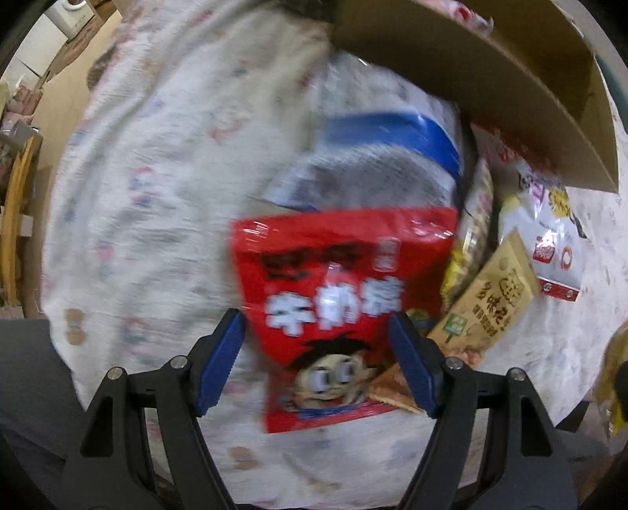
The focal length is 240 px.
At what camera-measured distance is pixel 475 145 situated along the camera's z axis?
13.5 cm

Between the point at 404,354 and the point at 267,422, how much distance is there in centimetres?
8.6

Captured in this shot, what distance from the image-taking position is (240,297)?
118 mm

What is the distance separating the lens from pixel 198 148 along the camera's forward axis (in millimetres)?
120

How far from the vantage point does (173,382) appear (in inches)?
2.30

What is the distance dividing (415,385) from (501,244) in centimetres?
7.1

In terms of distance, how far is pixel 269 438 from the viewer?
0.372 feet

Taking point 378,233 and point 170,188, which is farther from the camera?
point 170,188

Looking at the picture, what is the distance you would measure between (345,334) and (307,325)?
0.018 meters

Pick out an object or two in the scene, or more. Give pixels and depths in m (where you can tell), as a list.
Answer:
- box [471,59]
- white bag [549,235]
- red snack bag [334,314]: 0.101 m
- tan packet [490,298]: 0.087 m
- blue-and-white bag [384,157]: 0.086 m
- flowered bedsheet [156,176]: 0.117 m

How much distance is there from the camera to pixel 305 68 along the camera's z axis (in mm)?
132

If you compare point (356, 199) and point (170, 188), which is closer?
point (356, 199)

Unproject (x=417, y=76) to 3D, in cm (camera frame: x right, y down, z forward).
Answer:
(5.8, -10.0, 10.2)

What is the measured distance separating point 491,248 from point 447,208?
36mm

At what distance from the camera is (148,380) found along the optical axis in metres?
0.060

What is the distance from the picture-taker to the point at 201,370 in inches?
2.63

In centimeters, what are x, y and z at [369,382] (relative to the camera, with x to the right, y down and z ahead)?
(2.7, 6.7, 10.9)
